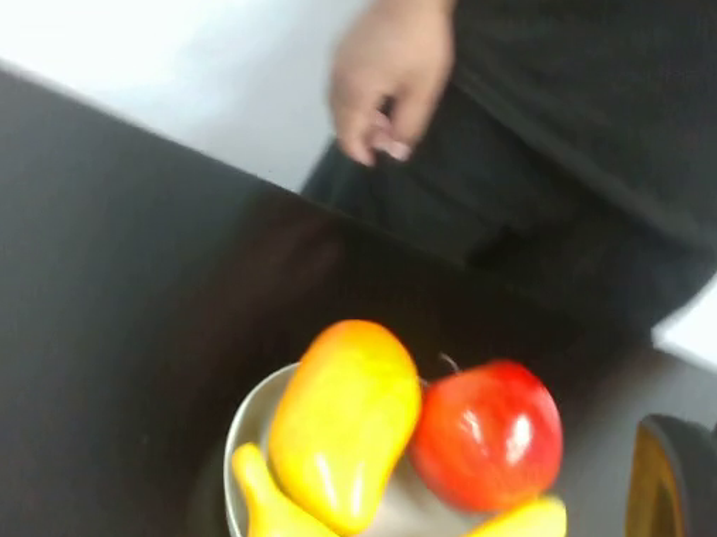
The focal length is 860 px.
[request] Which is further into the scene, the spot at x=218, y=506 or the spot at x=214, y=93? Tell me briefly.
[reply] The spot at x=214, y=93.
[request] Which is further into the scene, the spot at x=434, y=532 or the spot at x=64, y=140? Tell me briefly.
[reply] The spot at x=64, y=140.
[request] Which is further into the scene, the spot at x=45, y=441 or the spot at x=277, y=214? Tell me briefly.
[reply] The spot at x=277, y=214.
[request] What distance is the spot at x=407, y=116 from the camera at, in cm? A rough figure will do. Tell me briefly.
[reply] About 64 centimetres from the camera.
[request] The spot at x=218, y=506 and the spot at x=214, y=93: distance, in cm? A rough figure will do. Tell me briefly.
[reply] Best guess: 61 centimetres.
